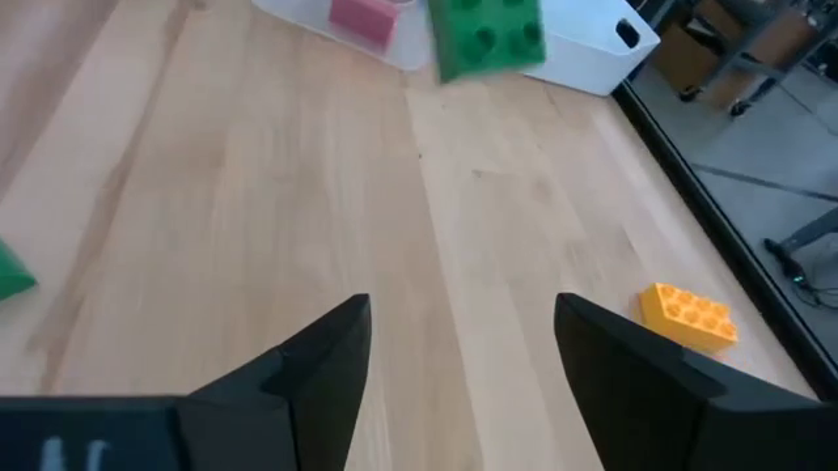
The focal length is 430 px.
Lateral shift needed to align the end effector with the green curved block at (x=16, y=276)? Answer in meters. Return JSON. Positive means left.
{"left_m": 0.173}
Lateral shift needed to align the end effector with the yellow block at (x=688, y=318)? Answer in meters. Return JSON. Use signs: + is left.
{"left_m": -0.170}
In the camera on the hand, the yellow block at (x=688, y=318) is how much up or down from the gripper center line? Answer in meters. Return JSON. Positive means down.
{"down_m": 0.096}
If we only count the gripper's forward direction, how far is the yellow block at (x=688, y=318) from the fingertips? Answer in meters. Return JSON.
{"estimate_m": 0.153}
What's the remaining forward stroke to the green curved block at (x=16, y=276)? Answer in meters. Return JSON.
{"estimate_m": 0.057}
